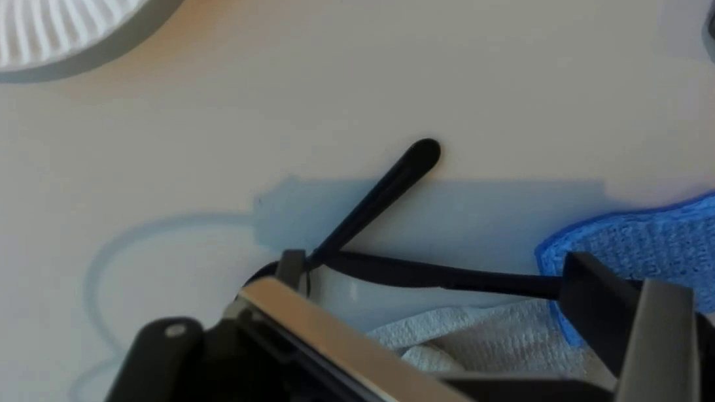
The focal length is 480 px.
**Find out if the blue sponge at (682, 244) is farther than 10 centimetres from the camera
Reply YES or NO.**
YES.

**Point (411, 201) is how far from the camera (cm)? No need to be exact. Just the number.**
26

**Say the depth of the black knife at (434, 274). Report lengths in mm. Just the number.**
260

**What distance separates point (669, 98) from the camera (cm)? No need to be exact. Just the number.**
24

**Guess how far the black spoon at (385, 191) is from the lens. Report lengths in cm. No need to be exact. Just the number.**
24

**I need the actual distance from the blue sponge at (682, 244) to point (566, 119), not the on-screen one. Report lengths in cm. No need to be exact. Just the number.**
9

